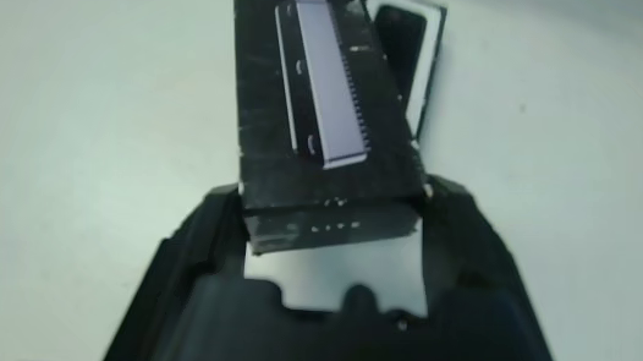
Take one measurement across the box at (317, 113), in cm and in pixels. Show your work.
Physical span ≈ 5.2 cm
Endpoints: (239, 122), (403, 104)
Span in pixels = √((403 − 239)² + (122 − 104)²) = 165 px
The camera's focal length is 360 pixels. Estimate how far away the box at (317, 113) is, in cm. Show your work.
Distance from the camera = focal length × physical span / span in pixels = 360 × 5.2 / 165 = 11.3 cm
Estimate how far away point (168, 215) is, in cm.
16.9
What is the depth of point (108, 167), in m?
0.175
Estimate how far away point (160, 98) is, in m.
0.195
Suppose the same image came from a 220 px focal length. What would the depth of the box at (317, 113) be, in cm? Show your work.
Distance from the camera = focal length × physical span / span in pixels = 220 × 5.2 / 165 = 6.9 cm
